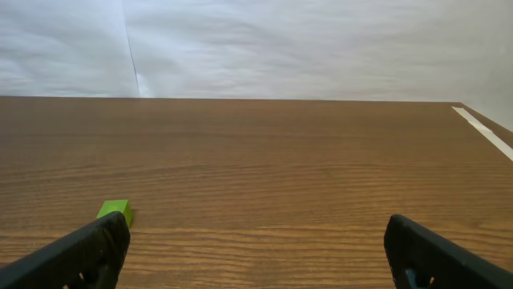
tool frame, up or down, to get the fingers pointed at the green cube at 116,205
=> down
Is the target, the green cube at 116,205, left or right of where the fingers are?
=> left
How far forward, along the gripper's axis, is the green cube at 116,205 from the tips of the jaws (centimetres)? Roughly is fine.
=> 16
